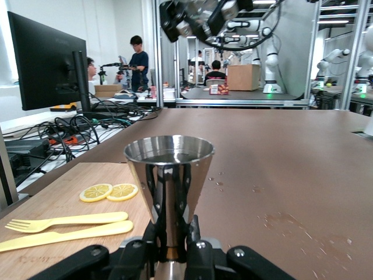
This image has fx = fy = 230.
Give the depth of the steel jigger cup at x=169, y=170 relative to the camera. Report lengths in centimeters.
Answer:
~9.8 centimeters.
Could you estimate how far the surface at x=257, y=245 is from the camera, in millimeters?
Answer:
~306 millimeters.
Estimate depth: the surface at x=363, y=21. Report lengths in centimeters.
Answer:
~119.0 centimeters.
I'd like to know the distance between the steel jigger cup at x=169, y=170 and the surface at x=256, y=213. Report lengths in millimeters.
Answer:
~323 millimeters.
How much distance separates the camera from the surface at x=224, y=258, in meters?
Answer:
~0.114 meters.
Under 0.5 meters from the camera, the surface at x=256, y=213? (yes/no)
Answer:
Yes.
